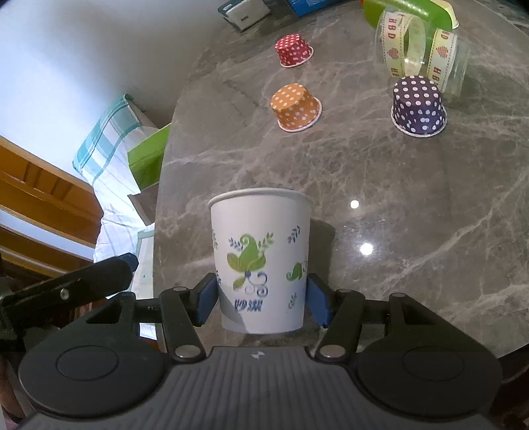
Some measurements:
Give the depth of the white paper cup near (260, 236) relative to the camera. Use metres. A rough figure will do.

It's about 0.11 metres away.

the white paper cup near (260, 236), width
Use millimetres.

My estimate is 47 millimetres.

